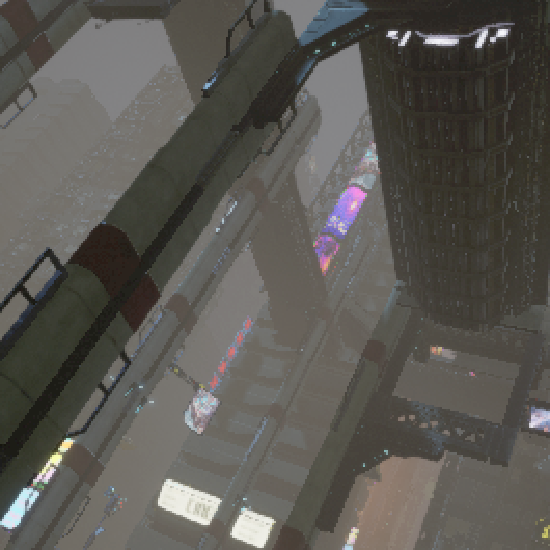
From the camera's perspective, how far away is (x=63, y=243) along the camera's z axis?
7917 cm

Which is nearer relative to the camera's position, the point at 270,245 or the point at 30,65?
the point at 30,65

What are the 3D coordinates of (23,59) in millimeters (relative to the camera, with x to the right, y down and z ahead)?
(-8592, -7269, 23191)

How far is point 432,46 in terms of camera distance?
57.2ft

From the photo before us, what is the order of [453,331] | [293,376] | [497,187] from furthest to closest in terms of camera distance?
[293,376] → [453,331] → [497,187]

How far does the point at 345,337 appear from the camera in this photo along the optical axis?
5705cm

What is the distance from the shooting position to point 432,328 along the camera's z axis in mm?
32794

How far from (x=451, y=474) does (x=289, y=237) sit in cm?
2195

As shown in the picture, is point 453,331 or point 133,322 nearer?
point 133,322

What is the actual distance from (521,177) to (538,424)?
36.8 feet

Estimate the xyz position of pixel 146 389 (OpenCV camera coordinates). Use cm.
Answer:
(-635, 573, 3231)

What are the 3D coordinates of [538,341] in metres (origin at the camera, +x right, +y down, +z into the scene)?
(11.33, 2.97, 28.55)

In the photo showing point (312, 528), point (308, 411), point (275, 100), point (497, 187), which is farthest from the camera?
point (308, 411)

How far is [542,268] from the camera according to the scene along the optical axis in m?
24.1

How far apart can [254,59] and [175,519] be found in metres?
44.0

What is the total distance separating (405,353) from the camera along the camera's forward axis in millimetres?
29771

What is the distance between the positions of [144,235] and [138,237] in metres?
0.19

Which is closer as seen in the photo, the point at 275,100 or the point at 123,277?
the point at 123,277

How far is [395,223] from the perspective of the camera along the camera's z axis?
25.1 m

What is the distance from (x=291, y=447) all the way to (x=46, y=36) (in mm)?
39119

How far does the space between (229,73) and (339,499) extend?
1715 centimetres

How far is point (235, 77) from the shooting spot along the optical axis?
52.7 feet

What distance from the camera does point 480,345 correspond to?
31306mm
